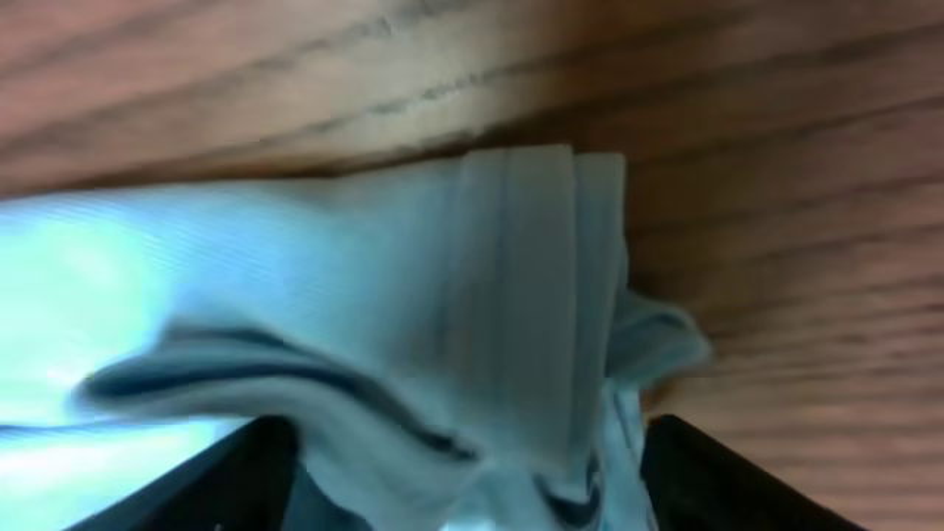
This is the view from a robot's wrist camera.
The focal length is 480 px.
Q: Determine the lateral and vertical displacement of the end effector required to align it with the gathered blue cloth seen at 370,280 in the gripper's frame. Say it as you would aloud.
A: left by sixteen millimetres, up by thirty-six millimetres
Q: For this image, determine the depth of the gathered blue cloth seen at 370,280. Say it as you would aloud.
A: seventy-eight millimetres
